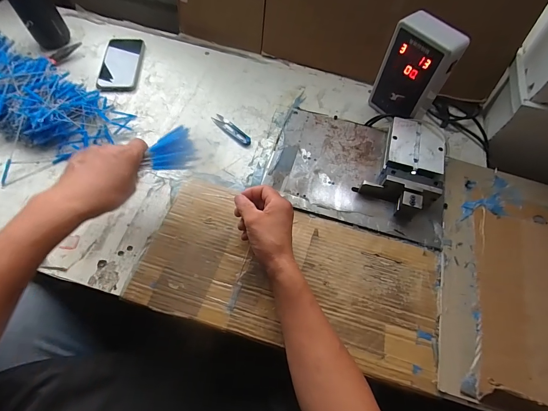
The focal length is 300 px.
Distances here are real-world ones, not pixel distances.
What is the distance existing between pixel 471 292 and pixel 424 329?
0.338 ft

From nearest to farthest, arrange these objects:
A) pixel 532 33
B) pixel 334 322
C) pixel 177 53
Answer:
pixel 334 322 → pixel 532 33 → pixel 177 53

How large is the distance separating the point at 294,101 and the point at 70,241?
49.4 cm

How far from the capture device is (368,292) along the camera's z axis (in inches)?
17.59

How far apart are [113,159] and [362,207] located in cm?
38.2

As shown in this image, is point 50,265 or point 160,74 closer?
point 50,265

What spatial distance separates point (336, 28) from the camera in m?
0.677

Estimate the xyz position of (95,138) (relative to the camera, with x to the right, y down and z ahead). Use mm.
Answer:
(-337, -127, 570)

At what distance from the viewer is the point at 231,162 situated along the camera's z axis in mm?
565

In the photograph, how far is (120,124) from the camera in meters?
0.584

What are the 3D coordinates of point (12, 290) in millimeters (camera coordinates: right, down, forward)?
(-254, 83, 294)

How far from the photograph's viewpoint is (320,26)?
68.2 centimetres

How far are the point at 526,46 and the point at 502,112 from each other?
0.123 metres

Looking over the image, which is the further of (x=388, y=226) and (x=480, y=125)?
(x=480, y=125)

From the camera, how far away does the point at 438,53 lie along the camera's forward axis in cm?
47.6

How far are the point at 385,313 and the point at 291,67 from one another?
568mm

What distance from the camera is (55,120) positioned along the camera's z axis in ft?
1.775

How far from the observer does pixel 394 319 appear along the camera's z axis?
0.430m

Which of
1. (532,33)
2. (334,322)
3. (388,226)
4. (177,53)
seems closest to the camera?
(334,322)

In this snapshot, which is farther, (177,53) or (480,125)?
(177,53)

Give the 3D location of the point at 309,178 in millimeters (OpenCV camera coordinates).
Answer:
(64, -49, 539)

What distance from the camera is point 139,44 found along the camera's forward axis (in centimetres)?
73.6

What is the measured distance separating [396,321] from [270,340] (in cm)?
18.5
